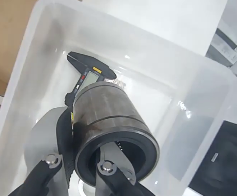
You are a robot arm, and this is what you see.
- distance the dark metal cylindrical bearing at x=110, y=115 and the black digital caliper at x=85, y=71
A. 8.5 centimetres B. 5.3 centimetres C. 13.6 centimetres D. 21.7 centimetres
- C
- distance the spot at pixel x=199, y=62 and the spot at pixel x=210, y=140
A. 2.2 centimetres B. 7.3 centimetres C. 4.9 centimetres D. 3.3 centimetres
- B
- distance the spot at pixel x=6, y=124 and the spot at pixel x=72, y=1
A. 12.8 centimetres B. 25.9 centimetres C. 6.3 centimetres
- A
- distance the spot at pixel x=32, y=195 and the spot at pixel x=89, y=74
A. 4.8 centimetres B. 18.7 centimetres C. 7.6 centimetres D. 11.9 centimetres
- B
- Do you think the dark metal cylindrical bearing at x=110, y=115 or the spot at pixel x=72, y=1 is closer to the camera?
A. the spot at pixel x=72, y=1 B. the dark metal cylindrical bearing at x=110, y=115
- B
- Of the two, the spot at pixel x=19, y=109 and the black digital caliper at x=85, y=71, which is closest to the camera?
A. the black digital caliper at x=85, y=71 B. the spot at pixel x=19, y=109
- B
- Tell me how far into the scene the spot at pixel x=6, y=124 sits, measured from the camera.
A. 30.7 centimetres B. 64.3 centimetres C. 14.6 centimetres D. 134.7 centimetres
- C
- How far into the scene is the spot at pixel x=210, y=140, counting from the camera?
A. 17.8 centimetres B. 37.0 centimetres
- A
